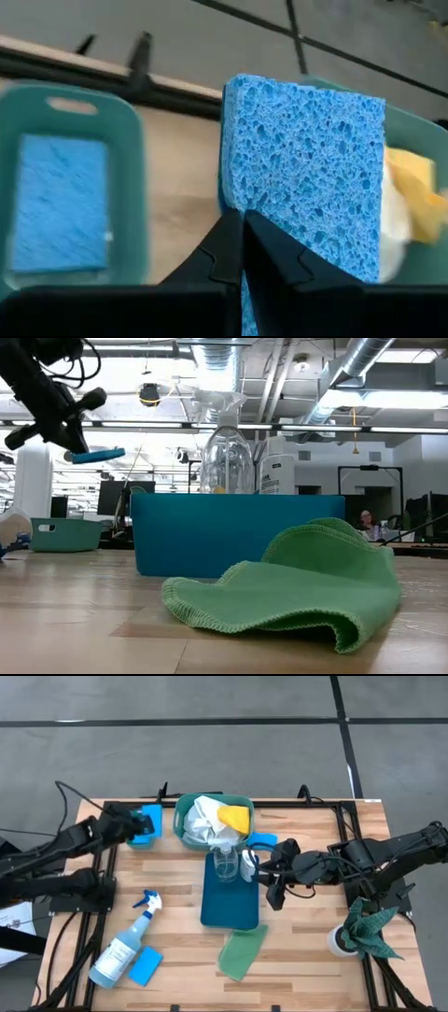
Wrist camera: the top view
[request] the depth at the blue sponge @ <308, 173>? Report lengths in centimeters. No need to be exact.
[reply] Roughly 11 centimeters.
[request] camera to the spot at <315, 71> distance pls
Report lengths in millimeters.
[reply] The depth is 2082 millimeters.
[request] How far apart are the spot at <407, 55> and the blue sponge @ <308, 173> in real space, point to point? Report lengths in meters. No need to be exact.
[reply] They're about 3.48 meters apart.
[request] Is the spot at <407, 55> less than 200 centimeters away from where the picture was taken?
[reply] No.
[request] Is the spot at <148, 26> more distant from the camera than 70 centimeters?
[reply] Yes.
